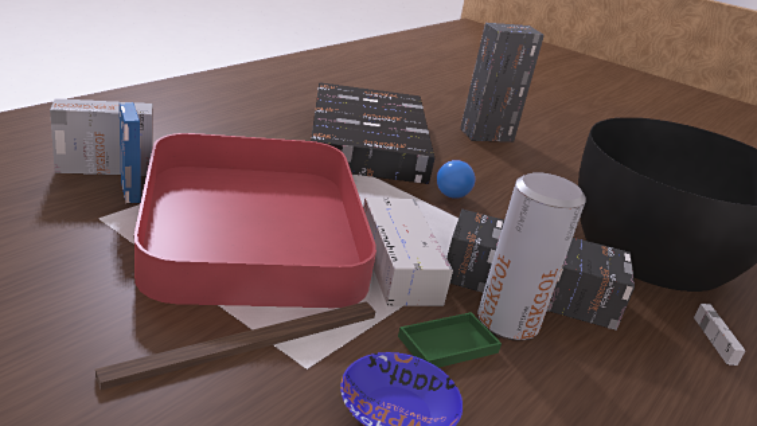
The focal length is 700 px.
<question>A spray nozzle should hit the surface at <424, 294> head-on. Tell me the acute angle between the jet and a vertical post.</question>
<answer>90°.</answer>
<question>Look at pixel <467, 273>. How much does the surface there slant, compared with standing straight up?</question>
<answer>0°.</answer>
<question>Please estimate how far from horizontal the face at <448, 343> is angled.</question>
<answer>0°.</answer>
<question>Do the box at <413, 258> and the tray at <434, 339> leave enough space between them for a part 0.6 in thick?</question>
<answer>Yep.</answer>
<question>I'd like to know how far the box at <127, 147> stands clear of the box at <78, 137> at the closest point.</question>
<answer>0.5 in.</answer>
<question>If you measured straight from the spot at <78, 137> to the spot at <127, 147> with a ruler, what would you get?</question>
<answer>3.3 in.</answer>
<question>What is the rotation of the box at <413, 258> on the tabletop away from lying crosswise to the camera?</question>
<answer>77°.</answer>
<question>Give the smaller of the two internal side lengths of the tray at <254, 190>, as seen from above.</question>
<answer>7.8 in.</answer>
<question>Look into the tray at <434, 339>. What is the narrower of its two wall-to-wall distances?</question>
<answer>1.5 in.</answer>
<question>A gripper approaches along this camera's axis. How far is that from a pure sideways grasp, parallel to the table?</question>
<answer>28°.</answer>
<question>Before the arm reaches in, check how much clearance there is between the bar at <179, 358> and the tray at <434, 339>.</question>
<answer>1.1 in.</answer>
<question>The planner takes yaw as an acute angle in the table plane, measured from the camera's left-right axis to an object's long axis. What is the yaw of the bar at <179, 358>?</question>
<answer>34°.</answer>
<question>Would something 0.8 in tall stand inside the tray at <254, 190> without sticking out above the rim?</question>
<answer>Yep.</answer>
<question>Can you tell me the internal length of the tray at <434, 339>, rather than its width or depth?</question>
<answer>2.6 in.</answer>
